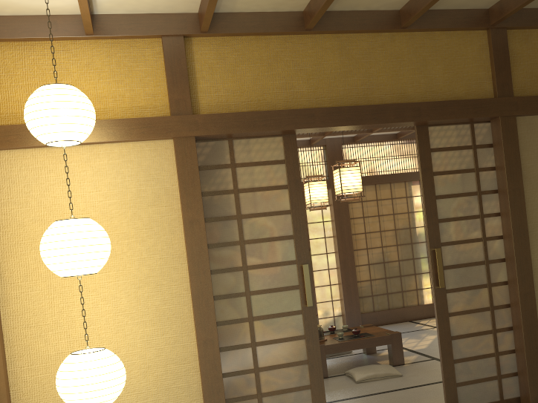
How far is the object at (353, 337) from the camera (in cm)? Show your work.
Edge pixels: (333, 338), (373, 335)
Real size ≈ 44.6 cm
Size in the image = √((373 − 333)² + (338 − 335)²) = 40 px
Focal length ≈ 660 px
Depth = focal length × real size ÷ size in the image = 660 × 44.6 ÷ 40 = 735.9 cm
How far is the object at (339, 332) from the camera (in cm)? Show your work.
Edge pixels: (323, 333), (352, 332)
Real size ≈ 33.1 cm
Size in the image = √((352 − 323)² + (333 − 332)²) = 29 px
Depth = focal length × real size ÷ size in the image = 660 × 33.1 ÷ 29 = 753.3 cm
